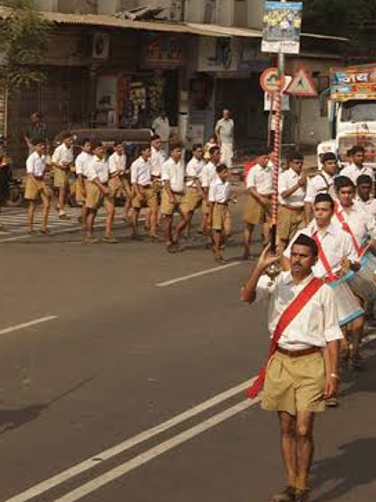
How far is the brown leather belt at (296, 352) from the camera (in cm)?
886.7
